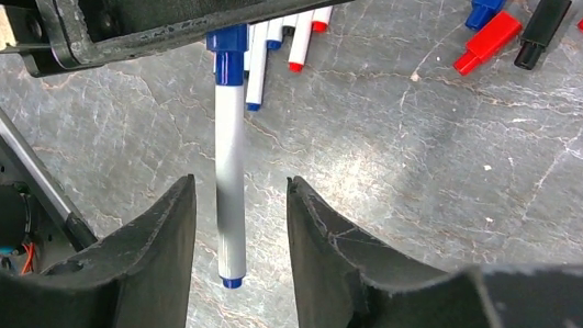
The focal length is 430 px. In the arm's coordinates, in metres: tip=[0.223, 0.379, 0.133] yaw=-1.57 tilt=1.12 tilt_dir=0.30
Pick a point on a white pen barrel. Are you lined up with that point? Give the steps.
White pen barrel: at (227, 95)
Going straight down, the gripper lands at: (240, 190)
Gap right in the image: about 0.007 m (measured parallel to the ground, though from here the point appears left of the landing spot)
Gap up in the image: about 0.028 m
Image right, in the arm's axes = (cos(yaw), sin(yaw)) = (cos(-1.57), sin(-1.57)) = (0.001, -1.000)
Image up, in the arm's axes = (-sin(yaw), cos(yaw)) = (1.000, 0.001)
Move = gap right * image right + gap up * image up = 0.007 * (0.001, -1.000) + 0.028 * (1.000, 0.001) = (0.028, -0.007) m
Goal = tip + move = (0.223, 0.379) + (0.028, -0.007) = (0.251, 0.372) m
Distance to move = sqrt(0.028^2 + (-0.007)^2) = 0.029 m
Lined up (within 0.02 m)? 0.029 >= 0.02, so no
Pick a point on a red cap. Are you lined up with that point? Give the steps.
Red cap: at (503, 27)
Going straight down, the gripper lands at: (240, 190)
Gap right in the image: about 0.085 m
Gap up in the image: about 0.079 m
Image right, in the arm's axes = (cos(yaw), sin(yaw)) = (cos(-1.57), sin(-1.57)) = (0.001, -1.000)
Image up, in the arm's axes = (-sin(yaw), cos(yaw)) = (1.000, 0.001)
Move = gap right * image right + gap up * image up = 0.085 * (0.001, -1.000) + 0.079 * (1.000, 0.001) = (0.079, -0.085) m
Goal = tip + move = (0.223, 0.379) + (0.079, -0.085) = (0.302, 0.294) m
Distance to move = sqrt(0.079^2 + (-0.085)^2) = 0.116 m
Lined up (within 0.02 m)? 0.116 >= 0.02, so no
